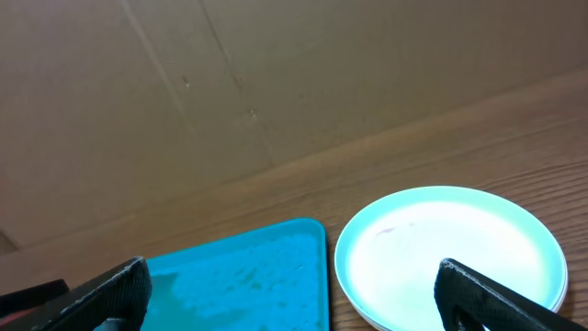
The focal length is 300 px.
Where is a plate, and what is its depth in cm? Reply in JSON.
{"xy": [432, 223], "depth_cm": 32.7}
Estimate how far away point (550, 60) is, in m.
0.521
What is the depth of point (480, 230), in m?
0.298
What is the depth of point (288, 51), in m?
0.558
